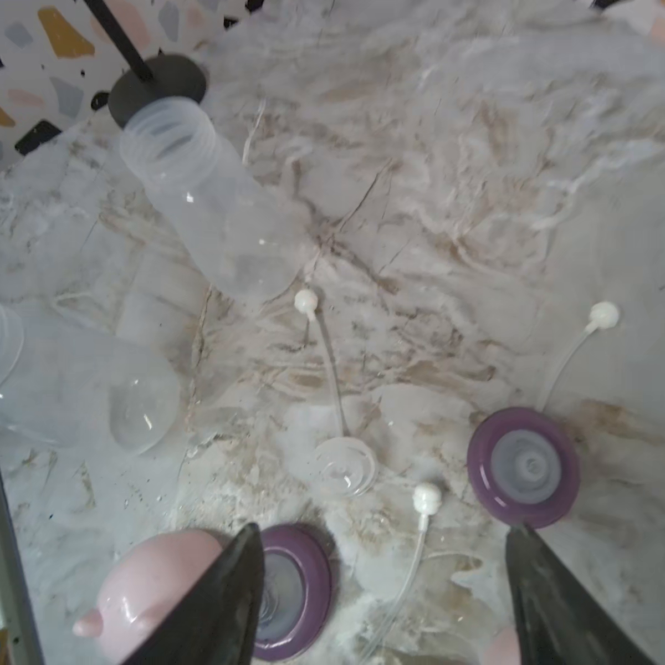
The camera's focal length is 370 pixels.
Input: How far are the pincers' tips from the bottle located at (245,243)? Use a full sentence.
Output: Right now, the bottle located at (245,243) is 22.5 centimetres from the gripper tips.
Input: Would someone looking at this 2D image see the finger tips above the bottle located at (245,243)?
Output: No.
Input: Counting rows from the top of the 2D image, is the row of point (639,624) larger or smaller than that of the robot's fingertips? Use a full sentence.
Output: The row number is larger for point (639,624).
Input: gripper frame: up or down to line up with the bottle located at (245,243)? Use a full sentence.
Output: For pointing at the bottle located at (245,243), the required vertical shift in the end effector's frame is up.
